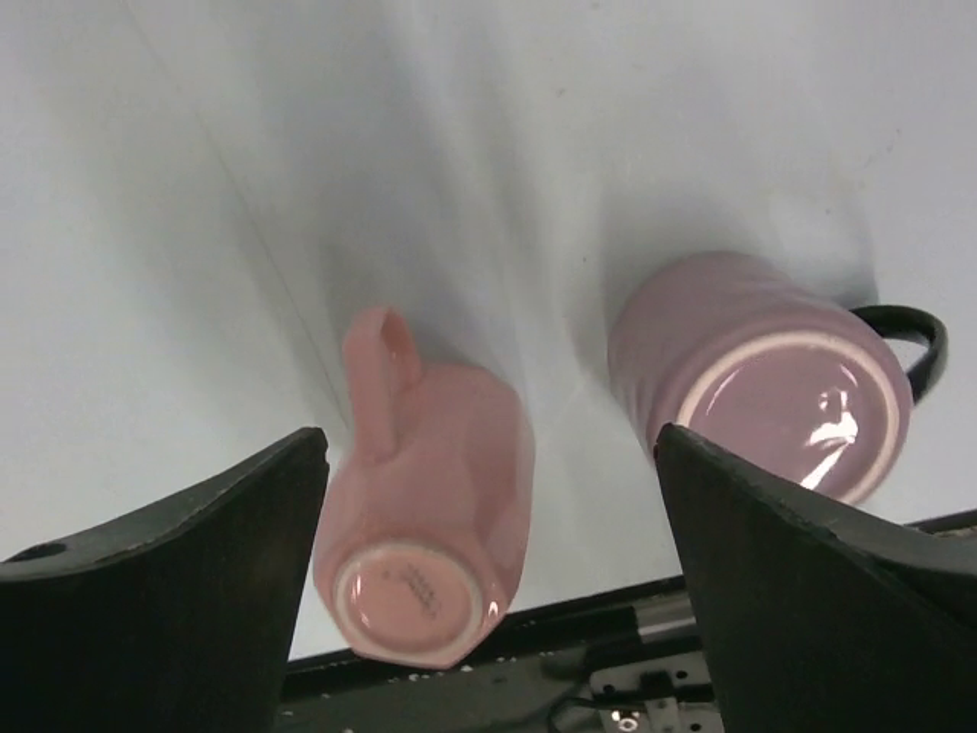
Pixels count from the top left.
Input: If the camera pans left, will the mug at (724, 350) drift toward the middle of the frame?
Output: No.
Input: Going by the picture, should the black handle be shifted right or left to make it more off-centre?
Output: Right.
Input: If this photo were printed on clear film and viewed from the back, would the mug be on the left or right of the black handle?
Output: Right.
